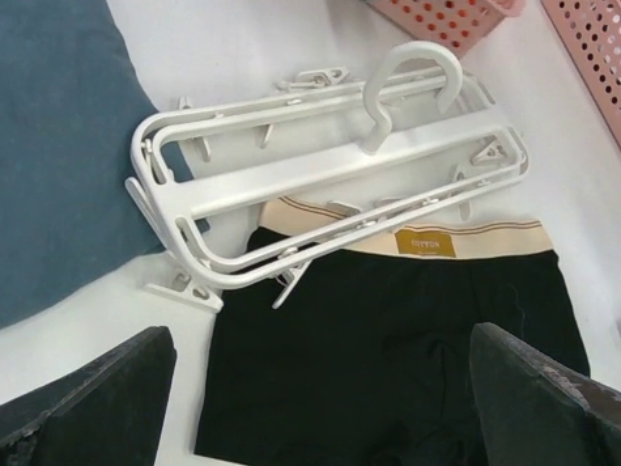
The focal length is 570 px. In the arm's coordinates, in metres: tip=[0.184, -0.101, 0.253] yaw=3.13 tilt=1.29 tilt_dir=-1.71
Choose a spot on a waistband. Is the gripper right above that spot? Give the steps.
Waistband: at (432, 241)
Going straight down, the gripper lands at: (177, 428)
Offset right in the picture ≈ 0.202 m
Offset up in the picture ≈ 0.162 m
Picture right, in the arm's axes = (cos(yaw), sin(yaw)) = (cos(3.13), sin(3.13)) = (-1.000, 0.012)
Picture up, in the arm's axes = (-sin(yaw), cos(yaw)) = (-0.012, -1.000)
Move = offset right * picture right + offset up * picture up = 0.202 * (-1.000, 0.012) + 0.162 * (-0.012, -1.000) = (-0.204, -0.160) m
New position = tip + move = (0.184, -0.101) + (-0.204, -0.160) = (-0.020, -0.261) m
Distance to move = sqrt((-0.204)^2 + (-0.160)^2) = 0.259 m
Lined up (within 0.02 m)? 0.259 >= 0.02, so no
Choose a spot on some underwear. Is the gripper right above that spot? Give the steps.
Underwear: at (340, 409)
Going straight down, the gripper lands at: (177, 428)
Offset right in the picture ≈ 0.114 m
Offset up in the picture ≈ 0.016 m
Picture right, in the arm's axes = (cos(yaw), sin(yaw)) = (cos(3.13), sin(3.13)) = (-1.000, 0.012)
Picture up, in the arm's axes = (-sin(yaw), cos(yaw)) = (-0.012, -1.000)
Move = offset right * picture right + offset up * picture up = 0.114 * (-1.000, 0.012) + 0.016 * (-0.012, -1.000) = (-0.114, -0.015) m
New position = tip + move = (0.184, -0.101) + (-0.114, -0.015) = (0.070, -0.116) m
Distance to move = sqrt((-0.114)^2 + (-0.015)^2) = 0.115 m
Lined up (within 0.02 m)? 0.115 >= 0.02, so no
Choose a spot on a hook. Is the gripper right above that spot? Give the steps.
Hook: at (421, 49)
Going straight down, the gripper lands at: (177, 428)
Offset right in the picture ≈ 0.129 m
Offset up in the picture ≈ 0.251 m
Picture right, in the arm's axes = (cos(yaw), sin(yaw)) = (cos(3.13), sin(3.13)) = (-1.000, 0.012)
Picture up, in the arm's axes = (-sin(yaw), cos(yaw)) = (-0.012, -1.000)
Move = offset right * picture right + offset up * picture up = 0.129 * (-1.000, 0.012) + 0.251 * (-0.012, -1.000) = (-0.132, -0.249) m
New position = tip + move = (0.184, -0.101) + (-0.132, -0.249) = (0.052, -0.350) m
Distance to move = sqrt((-0.132)^2 + (-0.249)^2) = 0.282 m
Lined up (within 0.02 m)? 0.282 >= 0.02, so no
